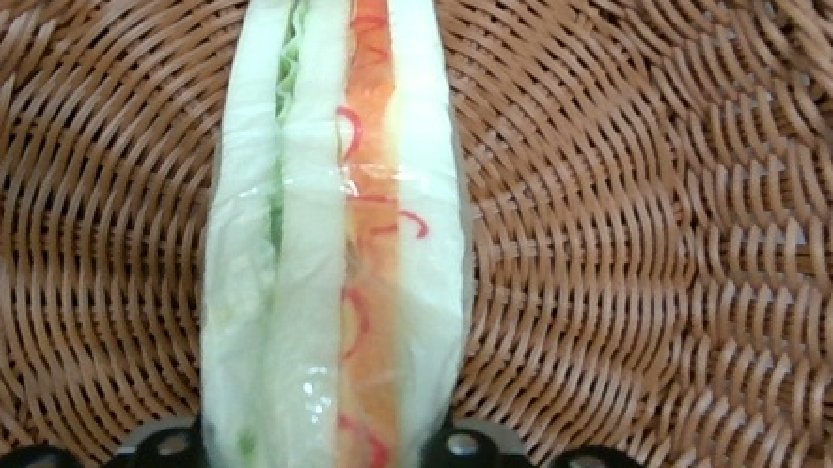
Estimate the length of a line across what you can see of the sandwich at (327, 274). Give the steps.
Actual size ≈ 4.8 cm
Endpoints: (204, 274), (471, 274)
Size in pixels = 471 − 204 = 267 px
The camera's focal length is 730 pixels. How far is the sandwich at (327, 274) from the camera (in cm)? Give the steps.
Distance from the camera = focal length × actual size ÷ size in pixels = 730 × 4.8 ÷ 267 = 13.1 cm
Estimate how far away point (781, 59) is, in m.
0.191
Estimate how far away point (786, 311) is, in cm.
20.4
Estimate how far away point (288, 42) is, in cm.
15.2
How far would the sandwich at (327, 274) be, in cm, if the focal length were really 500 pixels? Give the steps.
Distance from the camera = focal length × actual size ÷ size in pixels = 500 × 4.8 ÷ 267 = 9.0 cm
